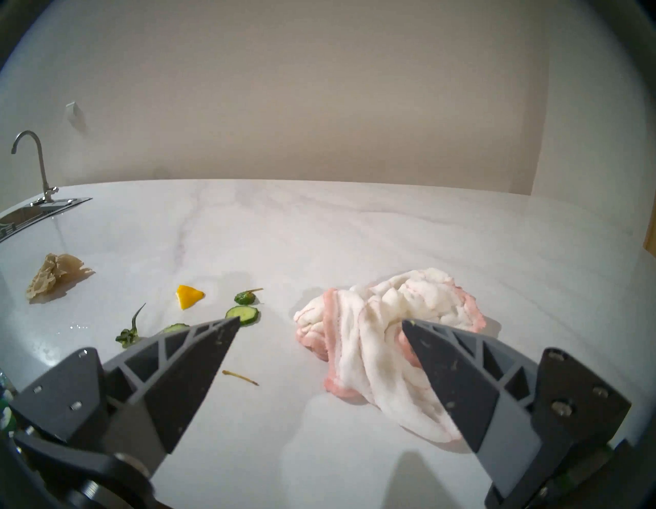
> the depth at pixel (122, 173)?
Estimated at 43 in.
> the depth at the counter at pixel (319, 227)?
Estimated at 18 in.
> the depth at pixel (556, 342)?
Estimated at 7 in.
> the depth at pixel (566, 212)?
Estimated at 24 in.
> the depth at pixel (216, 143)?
Estimated at 39 in.
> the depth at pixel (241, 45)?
Estimated at 32 in.
